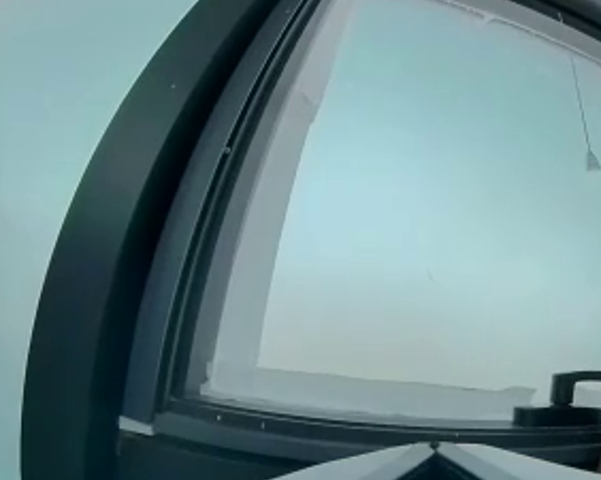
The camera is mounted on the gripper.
### Distance from camera: which is greater, the spot at pixel (531, 58) or the spot at pixel (493, 188)?
Probably the spot at pixel (531, 58).

### I need to know which is nearer the camera, the spot at pixel (339, 203) or the spot at pixel (158, 417).
It looks like the spot at pixel (158, 417) is nearer.

### Measure how far the spot at pixel (510, 417) and the spot at pixel (158, 417) are from each other. (in mm)
Straight line: 343 millimeters.

### How far is the spot at pixel (197, 321) away from the spot at pixel (410, 372), in mm?
Looks like 216 millimeters.

### Does the spot at pixel (410, 372) lie beyond 150 millimeters of the camera? Write 1 for yes and 0 for no.
1

### Distance, the spot at pixel (493, 188) to the spot at pixel (339, 203), in mm?
They're about 205 millimeters apart.

### Camera distance of the spot at pixel (197, 321), in mm?
Depth: 303 millimeters.

### What's the camera depth reading for the spot at pixel (510, 417), in mm?
261 millimeters, roughly.

